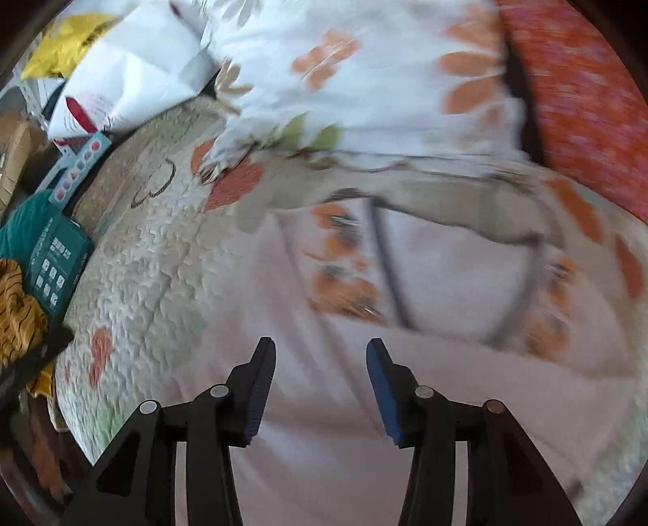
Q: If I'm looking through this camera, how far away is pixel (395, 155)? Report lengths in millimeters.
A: 230 mm
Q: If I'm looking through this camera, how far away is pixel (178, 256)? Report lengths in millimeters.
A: 257 mm
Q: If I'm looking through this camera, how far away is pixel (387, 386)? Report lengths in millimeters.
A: 82 mm
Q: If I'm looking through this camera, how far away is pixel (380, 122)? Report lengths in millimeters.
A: 213 mm
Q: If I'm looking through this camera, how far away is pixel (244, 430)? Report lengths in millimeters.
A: 61 mm
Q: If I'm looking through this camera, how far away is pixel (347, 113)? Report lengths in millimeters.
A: 215 mm
